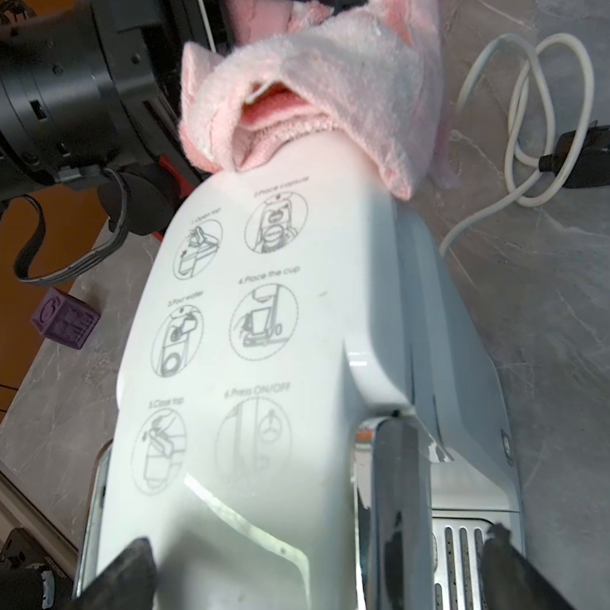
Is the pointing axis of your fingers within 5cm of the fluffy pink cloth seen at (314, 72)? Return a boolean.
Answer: False
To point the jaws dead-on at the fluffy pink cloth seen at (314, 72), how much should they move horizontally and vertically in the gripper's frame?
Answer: Left by 0.3cm, up by 9.8cm
